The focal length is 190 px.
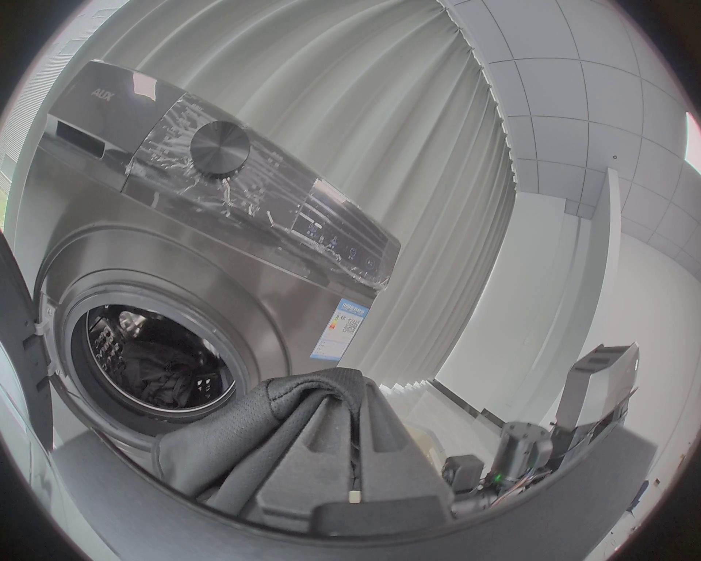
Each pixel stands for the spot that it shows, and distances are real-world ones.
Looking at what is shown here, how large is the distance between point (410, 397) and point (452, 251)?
4.447 feet

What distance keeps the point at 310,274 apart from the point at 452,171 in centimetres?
120.7

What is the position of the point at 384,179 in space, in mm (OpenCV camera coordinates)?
(149, -441, 766)

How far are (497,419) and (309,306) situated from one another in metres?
2.718

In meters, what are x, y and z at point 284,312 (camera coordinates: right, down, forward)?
(-0.087, 0.042, 0.241)

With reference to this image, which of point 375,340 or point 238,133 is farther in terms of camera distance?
point 375,340

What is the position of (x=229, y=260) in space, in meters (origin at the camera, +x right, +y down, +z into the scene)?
(-0.132, -0.022, 0.186)

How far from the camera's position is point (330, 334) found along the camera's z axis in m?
0.294

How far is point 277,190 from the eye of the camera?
0.187 metres

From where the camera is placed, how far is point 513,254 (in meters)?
1.917

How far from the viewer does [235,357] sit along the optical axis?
0.227 m

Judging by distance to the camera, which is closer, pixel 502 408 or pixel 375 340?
pixel 375 340

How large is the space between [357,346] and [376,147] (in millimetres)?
1006

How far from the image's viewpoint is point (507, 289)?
1888mm

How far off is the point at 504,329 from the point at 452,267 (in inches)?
51.31

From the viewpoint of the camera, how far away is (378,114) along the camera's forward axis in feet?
2.028

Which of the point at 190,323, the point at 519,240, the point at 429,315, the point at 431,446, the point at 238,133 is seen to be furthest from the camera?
the point at 519,240

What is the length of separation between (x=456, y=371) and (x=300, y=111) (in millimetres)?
2726

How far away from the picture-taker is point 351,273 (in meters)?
0.266

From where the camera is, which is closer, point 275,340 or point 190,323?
point 190,323

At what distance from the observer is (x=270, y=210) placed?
187 millimetres

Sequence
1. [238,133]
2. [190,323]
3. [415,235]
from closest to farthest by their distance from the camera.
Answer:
[238,133] → [190,323] → [415,235]

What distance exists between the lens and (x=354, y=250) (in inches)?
10.31
